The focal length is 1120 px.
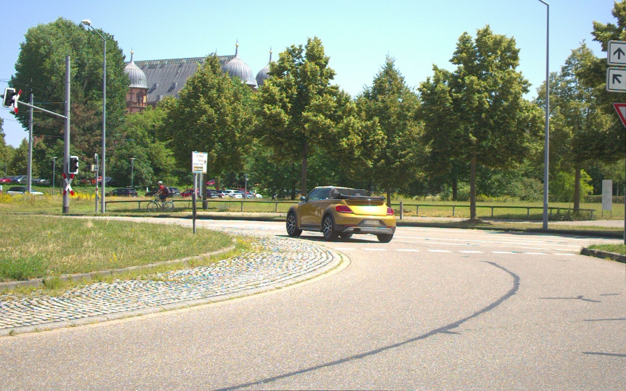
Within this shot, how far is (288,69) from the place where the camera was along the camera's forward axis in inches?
2297

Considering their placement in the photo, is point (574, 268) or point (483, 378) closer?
point (483, 378)

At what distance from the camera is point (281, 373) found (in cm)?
855

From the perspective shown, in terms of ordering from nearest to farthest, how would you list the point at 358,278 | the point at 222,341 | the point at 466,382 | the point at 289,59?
the point at 466,382 → the point at 222,341 → the point at 358,278 → the point at 289,59

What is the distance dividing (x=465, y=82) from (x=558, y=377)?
4262 cm

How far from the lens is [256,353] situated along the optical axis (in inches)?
376

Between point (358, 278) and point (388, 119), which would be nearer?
point (358, 278)

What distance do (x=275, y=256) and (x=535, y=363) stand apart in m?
10.8

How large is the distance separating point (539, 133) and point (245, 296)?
154 ft

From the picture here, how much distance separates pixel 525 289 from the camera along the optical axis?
53.0 feet

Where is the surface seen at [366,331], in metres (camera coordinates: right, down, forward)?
(0.55, 1.38, 11.10)

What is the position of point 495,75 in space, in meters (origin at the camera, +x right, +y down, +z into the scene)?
(8.36, -5.22, 50.59)

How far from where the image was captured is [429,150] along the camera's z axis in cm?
5354

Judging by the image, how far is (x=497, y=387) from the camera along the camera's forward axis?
327 inches

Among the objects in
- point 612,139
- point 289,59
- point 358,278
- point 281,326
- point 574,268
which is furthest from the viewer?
point 289,59

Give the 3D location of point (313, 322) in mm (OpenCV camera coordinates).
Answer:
(31, 1359, 11648)

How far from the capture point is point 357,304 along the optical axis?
13.4 m

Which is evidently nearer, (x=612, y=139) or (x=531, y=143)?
(x=612, y=139)

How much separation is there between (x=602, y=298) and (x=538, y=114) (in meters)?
34.8

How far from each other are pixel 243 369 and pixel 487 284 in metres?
8.47

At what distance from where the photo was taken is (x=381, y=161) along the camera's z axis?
193ft

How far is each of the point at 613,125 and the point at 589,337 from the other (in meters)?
45.6

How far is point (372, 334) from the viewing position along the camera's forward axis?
35.7 ft
